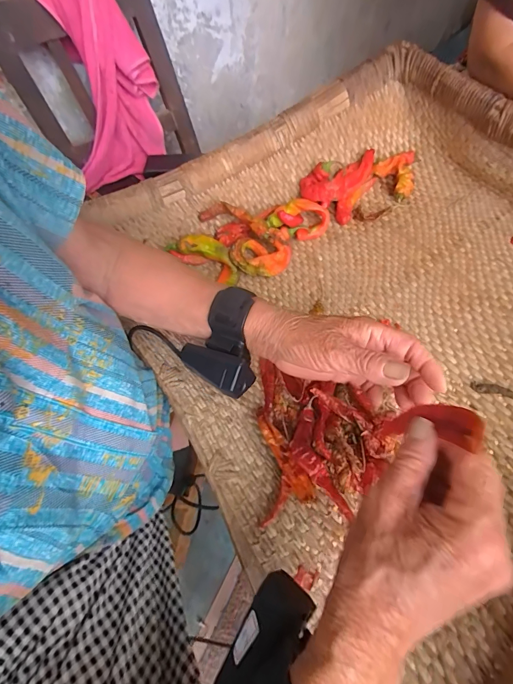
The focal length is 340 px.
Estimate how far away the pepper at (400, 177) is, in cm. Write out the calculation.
Edge pixels: (399, 153), (399, 200)
Physical size: about 7.5 cm
Size in pixels = 200 - 153 = 47 px
Depth = focal length * physical size / size in pixels = 340 * 7.5 / 47 = 54.3 cm
